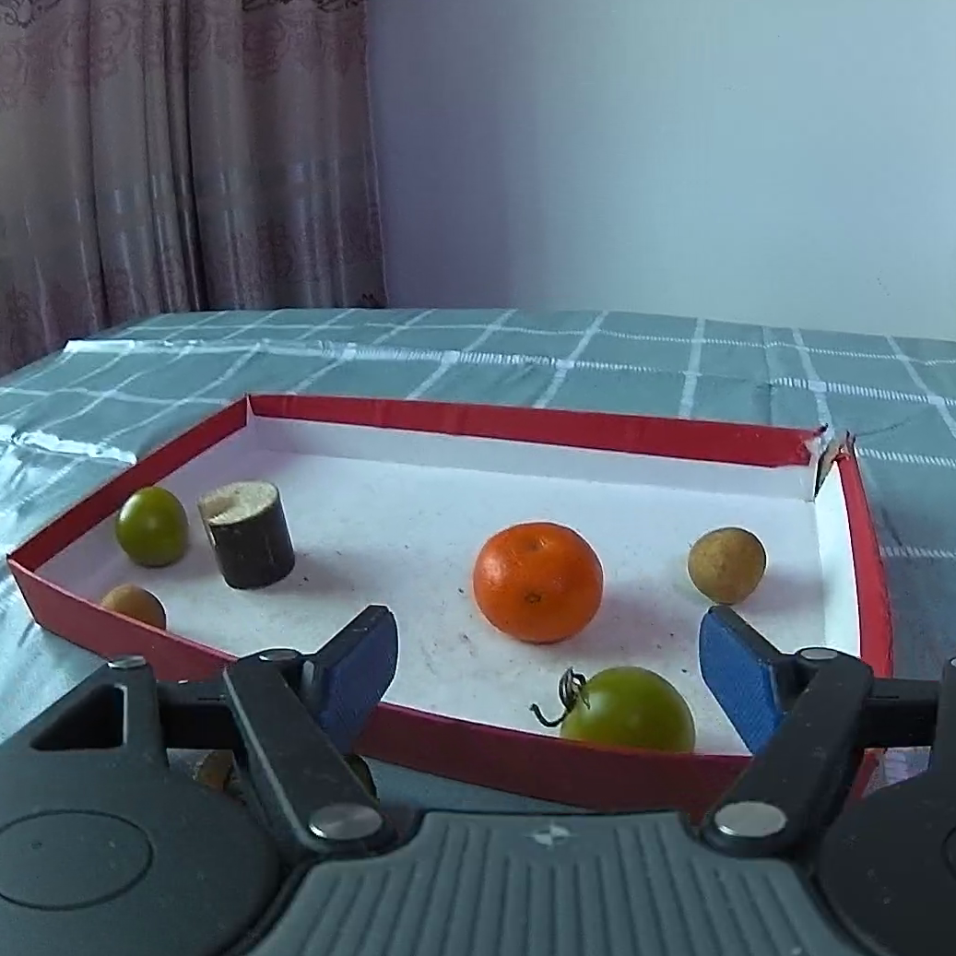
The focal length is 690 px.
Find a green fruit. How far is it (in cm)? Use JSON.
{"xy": [152, 527], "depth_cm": 26.7}
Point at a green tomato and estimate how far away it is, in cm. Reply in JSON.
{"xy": [629, 712], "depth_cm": 16.6}
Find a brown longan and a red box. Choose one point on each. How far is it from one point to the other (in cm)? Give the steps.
Brown longan: pixel (728, 566), depth ≈ 24.1 cm
Red box: pixel (521, 423), depth ≈ 34.2 cm
Offset in the image plane ≈ 9.7 cm
Depth offset = 34.2 − 24.1 = 10.1 cm
Distance = √(offset in the image plane² + depth offset²) = √(9.7² + 10.1²) = 14.0 cm
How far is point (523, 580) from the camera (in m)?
0.225
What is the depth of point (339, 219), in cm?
134.6
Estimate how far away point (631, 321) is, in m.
0.633
